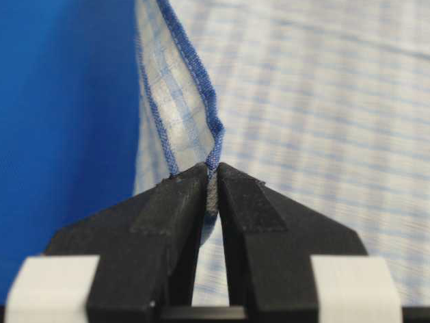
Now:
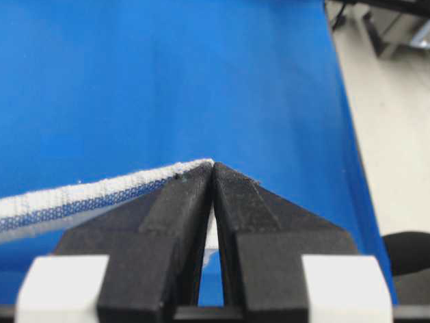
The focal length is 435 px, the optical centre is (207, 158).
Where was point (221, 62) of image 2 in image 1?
out of view
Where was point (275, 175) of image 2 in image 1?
out of view
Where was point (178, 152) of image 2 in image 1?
out of view
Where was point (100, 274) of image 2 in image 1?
on the gripper
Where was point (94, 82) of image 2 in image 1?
out of view
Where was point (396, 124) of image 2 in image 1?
out of view
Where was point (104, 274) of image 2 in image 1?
on the gripper
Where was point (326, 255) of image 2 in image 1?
on the gripper
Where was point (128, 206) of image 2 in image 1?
on the gripper
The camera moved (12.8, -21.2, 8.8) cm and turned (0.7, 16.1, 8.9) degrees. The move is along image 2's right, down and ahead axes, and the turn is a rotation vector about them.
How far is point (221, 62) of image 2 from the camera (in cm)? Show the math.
In image 1: out of view, so can't triangulate
Estimated depth ~ 39.3 cm
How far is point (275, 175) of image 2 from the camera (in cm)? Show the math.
In image 1: out of view, so can't triangulate
Estimated depth ~ 35.4 cm
